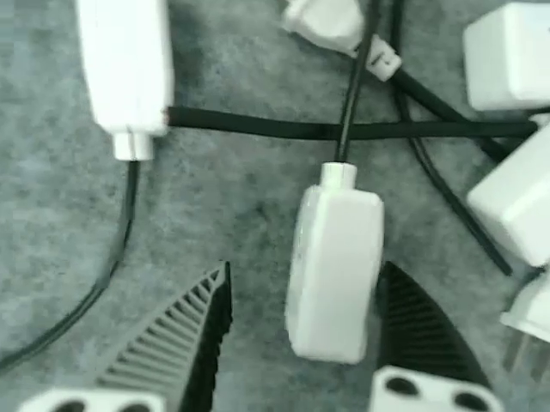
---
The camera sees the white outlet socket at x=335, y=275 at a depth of 11.2 cm.
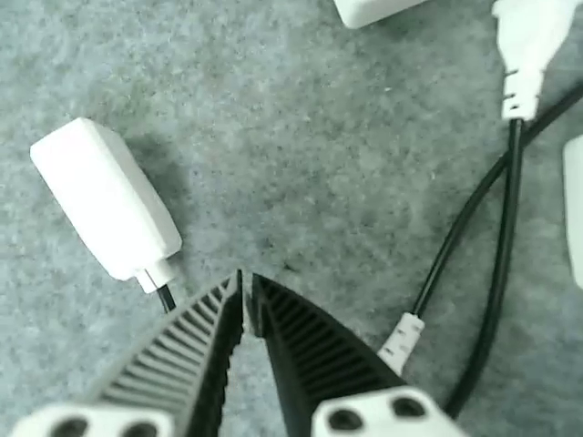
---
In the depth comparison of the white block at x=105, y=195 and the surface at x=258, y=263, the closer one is the white block at x=105, y=195.
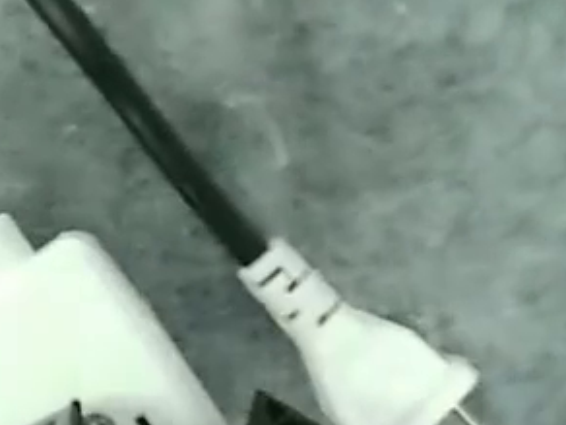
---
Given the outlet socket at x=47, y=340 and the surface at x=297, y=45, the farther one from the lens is the surface at x=297, y=45.
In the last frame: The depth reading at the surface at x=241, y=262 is 13.9 cm.
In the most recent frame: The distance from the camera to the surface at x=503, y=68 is 15.5 cm.
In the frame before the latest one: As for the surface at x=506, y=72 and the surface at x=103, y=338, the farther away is the surface at x=103, y=338.
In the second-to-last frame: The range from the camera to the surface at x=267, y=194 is 14.7 cm.
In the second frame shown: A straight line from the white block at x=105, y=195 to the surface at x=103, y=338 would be 6.1 cm long.
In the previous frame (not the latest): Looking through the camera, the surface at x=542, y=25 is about 11.9 cm away.
